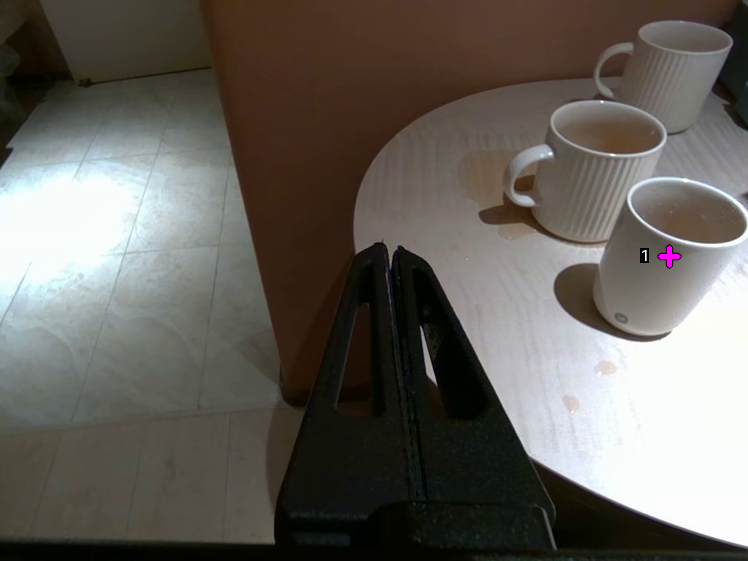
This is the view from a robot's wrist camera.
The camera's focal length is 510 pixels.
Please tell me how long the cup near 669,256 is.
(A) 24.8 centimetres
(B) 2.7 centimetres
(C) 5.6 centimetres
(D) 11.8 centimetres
(D)
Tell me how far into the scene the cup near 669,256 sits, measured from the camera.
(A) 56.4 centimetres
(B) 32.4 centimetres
(B)
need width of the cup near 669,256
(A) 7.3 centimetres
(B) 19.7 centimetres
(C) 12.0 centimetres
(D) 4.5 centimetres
(A)
